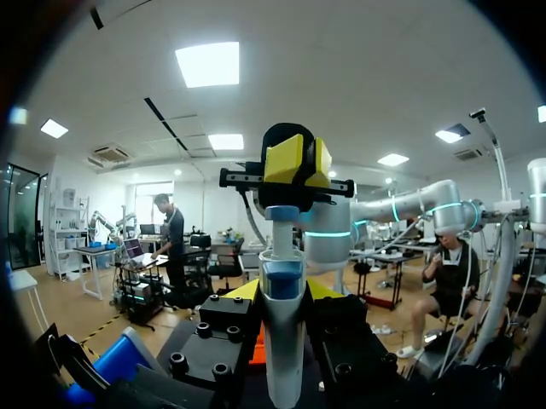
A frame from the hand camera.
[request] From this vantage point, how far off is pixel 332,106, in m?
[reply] 2.004 m.
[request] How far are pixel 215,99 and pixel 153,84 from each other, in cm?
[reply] 81.5 cm.
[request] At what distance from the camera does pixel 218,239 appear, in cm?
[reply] 419.3 cm.
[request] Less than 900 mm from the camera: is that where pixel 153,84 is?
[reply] No.
